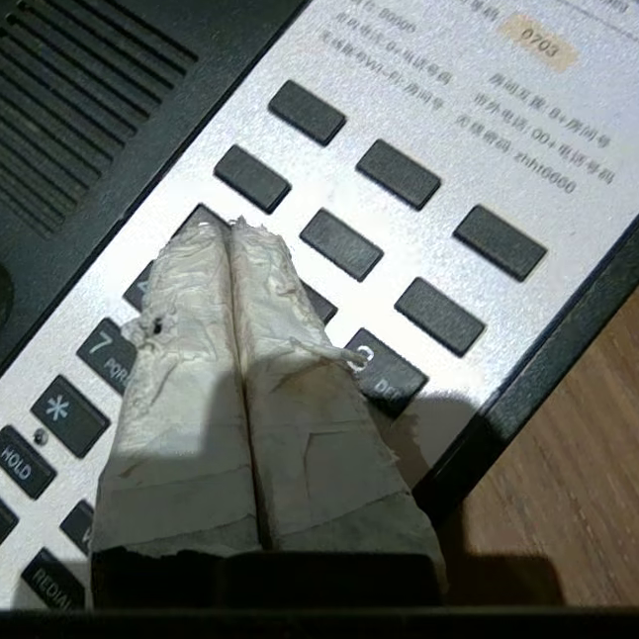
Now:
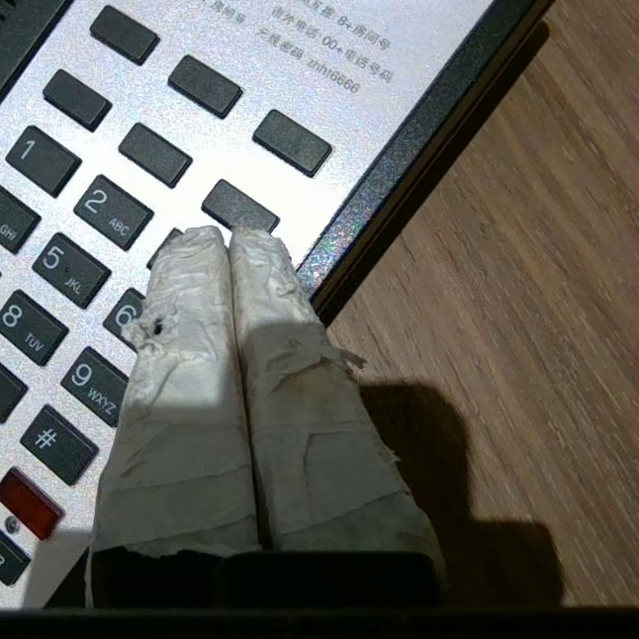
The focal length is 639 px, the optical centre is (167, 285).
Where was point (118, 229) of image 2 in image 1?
hidden
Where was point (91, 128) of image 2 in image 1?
[268, 210]
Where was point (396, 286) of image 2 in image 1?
[560, 390]
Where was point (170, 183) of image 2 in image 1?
[358, 277]
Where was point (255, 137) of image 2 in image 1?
[457, 234]
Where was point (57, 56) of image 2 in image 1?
[231, 131]
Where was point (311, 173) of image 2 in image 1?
[521, 277]
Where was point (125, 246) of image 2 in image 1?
hidden
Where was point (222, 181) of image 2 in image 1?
[418, 279]
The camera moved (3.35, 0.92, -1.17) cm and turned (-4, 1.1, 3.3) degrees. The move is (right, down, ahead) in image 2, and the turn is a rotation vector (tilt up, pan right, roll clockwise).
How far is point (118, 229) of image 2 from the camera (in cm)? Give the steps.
Match in image 1: hidden, so can't triangulate
Estimated depth ≈ 13.5 cm
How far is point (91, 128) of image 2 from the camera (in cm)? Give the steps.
Match in image 1: (268, 210)
Lens distortion: small
Corrected for the turn = (268, 210) rotated by (4, -1.1, -3.3) degrees = (251, 159)
Disparity in x = 251 − 91 = 160 px
Pixels from centre = 251 − 167 = 84 px
Depth = (focal length × move right − pixels from centre × move ahead) / disparity = (639 × 3.35 − 84 × (-1.17)) / 160 = (2140.65 − (-98.28)) / 160 = 2238.93 / 160 = 14.0 cm
